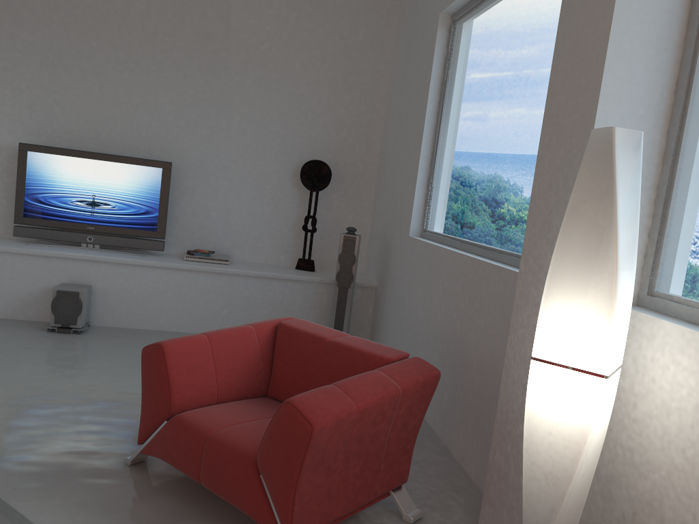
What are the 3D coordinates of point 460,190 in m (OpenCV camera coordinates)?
(0.80, -0.52, 4.36)

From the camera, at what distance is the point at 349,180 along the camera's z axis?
640 centimetres

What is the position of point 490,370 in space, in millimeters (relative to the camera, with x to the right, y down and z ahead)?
(766, 591, 3289)

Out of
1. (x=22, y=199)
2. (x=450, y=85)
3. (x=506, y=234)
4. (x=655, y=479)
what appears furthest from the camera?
(x=22, y=199)

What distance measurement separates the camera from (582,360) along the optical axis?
180 centimetres

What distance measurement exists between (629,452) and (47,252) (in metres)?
4.92

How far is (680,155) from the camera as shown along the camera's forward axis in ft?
7.24

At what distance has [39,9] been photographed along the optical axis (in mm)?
5655

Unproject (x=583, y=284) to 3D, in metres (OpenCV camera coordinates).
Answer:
(0.70, 0.07, 1.80)

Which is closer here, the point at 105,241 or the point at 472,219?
the point at 472,219

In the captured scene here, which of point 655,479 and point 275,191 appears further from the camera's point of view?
point 275,191

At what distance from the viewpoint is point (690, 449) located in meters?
1.87

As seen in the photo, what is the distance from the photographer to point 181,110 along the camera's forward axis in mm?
6003

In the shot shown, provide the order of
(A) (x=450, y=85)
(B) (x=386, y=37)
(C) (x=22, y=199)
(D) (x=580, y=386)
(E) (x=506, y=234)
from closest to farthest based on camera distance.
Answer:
(D) (x=580, y=386), (E) (x=506, y=234), (A) (x=450, y=85), (C) (x=22, y=199), (B) (x=386, y=37)

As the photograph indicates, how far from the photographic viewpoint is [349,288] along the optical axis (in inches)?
219

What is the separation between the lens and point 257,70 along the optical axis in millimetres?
6082

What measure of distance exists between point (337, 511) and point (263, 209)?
4.16 metres

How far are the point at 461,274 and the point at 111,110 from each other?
3.96 metres

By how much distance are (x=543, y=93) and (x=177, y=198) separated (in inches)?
157

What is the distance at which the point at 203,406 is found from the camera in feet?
9.65

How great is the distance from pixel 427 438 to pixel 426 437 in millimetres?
12

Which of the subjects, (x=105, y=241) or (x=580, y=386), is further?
(x=105, y=241)

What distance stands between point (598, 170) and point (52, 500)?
257 cm
